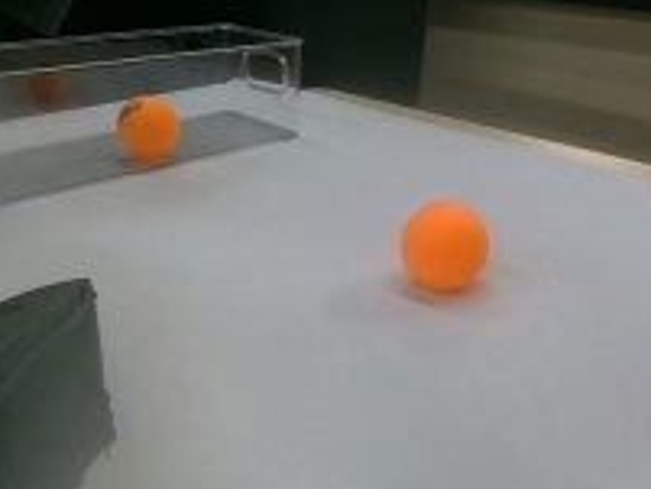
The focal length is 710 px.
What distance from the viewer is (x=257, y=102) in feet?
1.682

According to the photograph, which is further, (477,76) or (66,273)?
(477,76)

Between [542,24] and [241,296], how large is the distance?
1577mm

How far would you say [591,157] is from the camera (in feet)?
1.866

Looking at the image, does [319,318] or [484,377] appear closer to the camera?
[484,377]

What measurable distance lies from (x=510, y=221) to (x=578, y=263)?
58 millimetres

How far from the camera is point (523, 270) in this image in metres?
0.336

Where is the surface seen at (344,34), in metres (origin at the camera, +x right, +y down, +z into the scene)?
(0.034, -0.352, 1.184)

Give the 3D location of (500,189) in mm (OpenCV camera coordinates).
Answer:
(110, -34, 437)

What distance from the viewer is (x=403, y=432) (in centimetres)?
23.0

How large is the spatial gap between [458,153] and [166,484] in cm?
35.3

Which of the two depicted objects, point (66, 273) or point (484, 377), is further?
point (66, 273)

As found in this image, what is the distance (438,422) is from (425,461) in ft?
0.066

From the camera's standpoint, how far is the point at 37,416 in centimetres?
7.6

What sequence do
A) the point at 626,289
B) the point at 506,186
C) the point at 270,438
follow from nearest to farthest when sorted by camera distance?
1. the point at 270,438
2. the point at 626,289
3. the point at 506,186

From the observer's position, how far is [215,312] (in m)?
0.303

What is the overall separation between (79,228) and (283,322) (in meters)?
0.154

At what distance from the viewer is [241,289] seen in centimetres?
32.3

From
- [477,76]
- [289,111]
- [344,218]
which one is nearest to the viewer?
[344,218]

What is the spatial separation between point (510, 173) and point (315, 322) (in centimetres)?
22.7

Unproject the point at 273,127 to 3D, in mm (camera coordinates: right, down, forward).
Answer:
(-38, -87, 532)

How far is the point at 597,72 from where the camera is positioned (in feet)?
5.280

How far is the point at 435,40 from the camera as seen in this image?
192.1 centimetres
